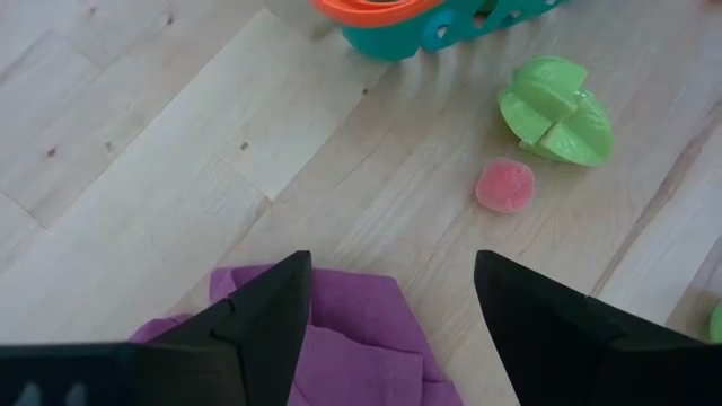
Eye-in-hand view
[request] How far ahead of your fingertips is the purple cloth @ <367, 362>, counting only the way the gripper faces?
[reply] About 5.0 cm.
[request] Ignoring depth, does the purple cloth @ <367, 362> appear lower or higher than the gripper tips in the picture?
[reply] Lower.
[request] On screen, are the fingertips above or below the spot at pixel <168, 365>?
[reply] Above.
